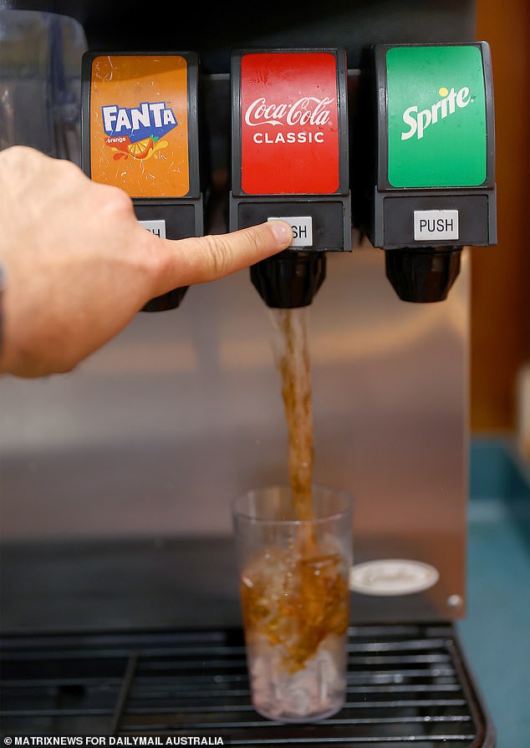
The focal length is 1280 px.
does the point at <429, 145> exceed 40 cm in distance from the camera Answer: Yes
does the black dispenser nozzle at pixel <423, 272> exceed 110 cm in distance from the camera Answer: No
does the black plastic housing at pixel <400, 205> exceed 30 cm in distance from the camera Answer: Yes
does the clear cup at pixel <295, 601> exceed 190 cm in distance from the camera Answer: No
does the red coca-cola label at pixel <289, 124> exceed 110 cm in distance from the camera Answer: No
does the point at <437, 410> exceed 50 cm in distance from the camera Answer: Yes
